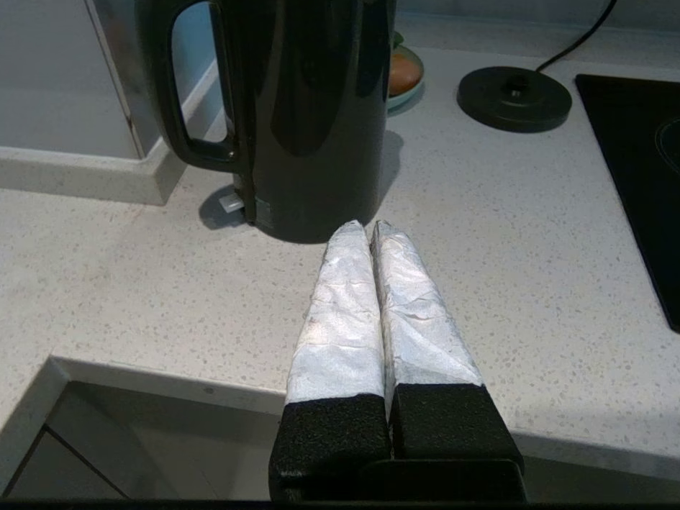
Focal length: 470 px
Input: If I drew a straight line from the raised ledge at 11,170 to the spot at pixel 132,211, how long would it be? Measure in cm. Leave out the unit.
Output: 13.5
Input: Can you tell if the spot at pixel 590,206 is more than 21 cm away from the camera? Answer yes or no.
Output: yes
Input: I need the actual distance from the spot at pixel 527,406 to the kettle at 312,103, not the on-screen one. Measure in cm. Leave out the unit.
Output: 25.8
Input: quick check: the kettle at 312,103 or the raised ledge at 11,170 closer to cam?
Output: kettle
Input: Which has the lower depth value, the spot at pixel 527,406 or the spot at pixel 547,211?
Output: spot at pixel 527,406
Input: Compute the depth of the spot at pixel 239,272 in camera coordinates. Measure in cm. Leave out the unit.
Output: 40.4
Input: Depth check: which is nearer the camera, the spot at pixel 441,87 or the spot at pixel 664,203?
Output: spot at pixel 664,203
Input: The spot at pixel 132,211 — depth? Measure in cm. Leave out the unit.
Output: 46.0
